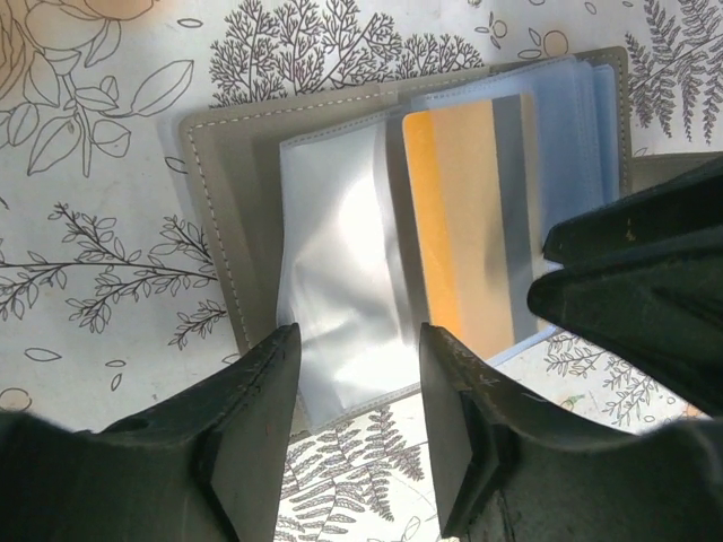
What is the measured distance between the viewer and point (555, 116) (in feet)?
0.55

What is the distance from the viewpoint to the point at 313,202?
0.15m

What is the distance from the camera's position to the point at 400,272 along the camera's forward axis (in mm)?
159

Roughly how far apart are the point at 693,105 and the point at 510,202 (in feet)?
0.35

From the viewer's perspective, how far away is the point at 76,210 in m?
0.13

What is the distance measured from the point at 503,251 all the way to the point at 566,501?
125 mm

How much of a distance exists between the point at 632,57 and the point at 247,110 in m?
0.15

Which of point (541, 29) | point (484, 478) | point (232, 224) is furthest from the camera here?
point (541, 29)

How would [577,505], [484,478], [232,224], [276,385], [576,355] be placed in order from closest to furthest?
[577,505], [484,478], [276,385], [232,224], [576,355]

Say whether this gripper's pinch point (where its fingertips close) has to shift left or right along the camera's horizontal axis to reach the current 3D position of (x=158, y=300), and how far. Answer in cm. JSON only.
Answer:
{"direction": "left", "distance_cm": 5.7}

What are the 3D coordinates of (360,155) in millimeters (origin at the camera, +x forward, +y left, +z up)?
(149, 0, 35)

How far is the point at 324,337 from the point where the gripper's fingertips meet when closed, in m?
0.01

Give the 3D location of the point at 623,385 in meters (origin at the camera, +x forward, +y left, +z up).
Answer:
(0.219, -0.120, -0.053)

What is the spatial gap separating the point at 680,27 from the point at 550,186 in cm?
9.3

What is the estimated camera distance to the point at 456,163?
156 millimetres

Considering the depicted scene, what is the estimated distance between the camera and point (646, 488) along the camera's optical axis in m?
0.04

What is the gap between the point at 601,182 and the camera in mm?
183

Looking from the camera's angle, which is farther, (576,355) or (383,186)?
(576,355)

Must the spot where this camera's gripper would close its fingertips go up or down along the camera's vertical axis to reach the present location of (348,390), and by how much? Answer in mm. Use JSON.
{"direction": "down", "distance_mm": 20}

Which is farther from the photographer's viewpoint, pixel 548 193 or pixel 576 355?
pixel 576 355

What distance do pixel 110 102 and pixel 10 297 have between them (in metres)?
0.06

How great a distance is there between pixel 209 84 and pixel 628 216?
13.1cm

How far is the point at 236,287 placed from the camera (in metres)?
0.15

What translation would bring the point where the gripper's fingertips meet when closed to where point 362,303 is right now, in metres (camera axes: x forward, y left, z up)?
(0.008, 0.000, 0.010)

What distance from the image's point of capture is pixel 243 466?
0.277 feet

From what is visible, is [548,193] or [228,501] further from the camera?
[548,193]

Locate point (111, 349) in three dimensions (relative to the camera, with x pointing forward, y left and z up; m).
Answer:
(0.136, 0.070, -0.022)
